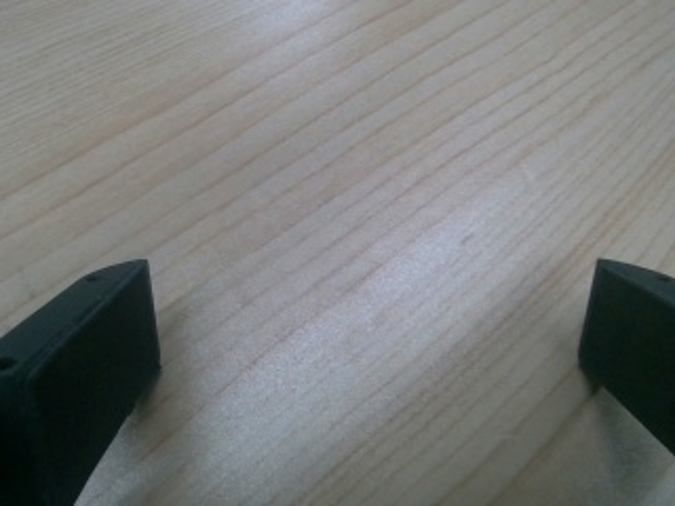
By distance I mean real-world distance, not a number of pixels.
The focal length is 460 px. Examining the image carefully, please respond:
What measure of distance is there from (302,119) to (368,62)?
0.031 m

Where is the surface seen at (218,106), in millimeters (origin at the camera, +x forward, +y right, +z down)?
(137, -36, -44)

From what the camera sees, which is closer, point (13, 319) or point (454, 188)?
point (13, 319)

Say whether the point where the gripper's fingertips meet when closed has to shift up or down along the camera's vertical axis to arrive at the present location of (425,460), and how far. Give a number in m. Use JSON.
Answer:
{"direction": "down", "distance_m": 0.037}

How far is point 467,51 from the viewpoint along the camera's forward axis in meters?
0.151

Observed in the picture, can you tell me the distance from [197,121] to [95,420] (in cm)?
9.3

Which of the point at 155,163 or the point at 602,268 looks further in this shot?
the point at 155,163

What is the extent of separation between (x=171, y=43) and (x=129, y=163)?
0.048m

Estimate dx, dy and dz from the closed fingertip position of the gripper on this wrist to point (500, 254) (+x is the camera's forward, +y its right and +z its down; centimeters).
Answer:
(0.7, 3.7, -0.7)

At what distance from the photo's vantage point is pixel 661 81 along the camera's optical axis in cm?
14.8

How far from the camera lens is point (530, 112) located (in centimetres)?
14.1

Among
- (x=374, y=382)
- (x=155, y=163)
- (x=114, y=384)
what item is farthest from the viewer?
(x=155, y=163)

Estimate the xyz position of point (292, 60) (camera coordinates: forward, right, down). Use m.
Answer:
(0.146, -0.015, -0.062)

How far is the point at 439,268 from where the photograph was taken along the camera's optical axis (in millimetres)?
118

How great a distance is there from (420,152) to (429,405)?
0.070m

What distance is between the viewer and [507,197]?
0.128 m

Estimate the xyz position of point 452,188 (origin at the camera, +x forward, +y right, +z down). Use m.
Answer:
(0.128, 0.032, -0.018)

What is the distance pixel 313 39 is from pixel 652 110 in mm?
109

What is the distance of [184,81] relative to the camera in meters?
0.141

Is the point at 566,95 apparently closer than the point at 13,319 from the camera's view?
No

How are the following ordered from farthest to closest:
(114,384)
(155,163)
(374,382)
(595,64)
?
(595,64)
(155,163)
(374,382)
(114,384)

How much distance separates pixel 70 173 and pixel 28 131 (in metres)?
0.022

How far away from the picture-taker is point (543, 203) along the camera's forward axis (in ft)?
0.418

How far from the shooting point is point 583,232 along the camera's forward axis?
124 millimetres

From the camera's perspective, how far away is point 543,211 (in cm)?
12.6

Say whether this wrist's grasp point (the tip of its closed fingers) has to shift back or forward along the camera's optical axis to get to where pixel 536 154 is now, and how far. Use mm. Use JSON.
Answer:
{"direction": "forward", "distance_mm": 21}

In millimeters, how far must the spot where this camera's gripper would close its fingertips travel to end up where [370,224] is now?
18
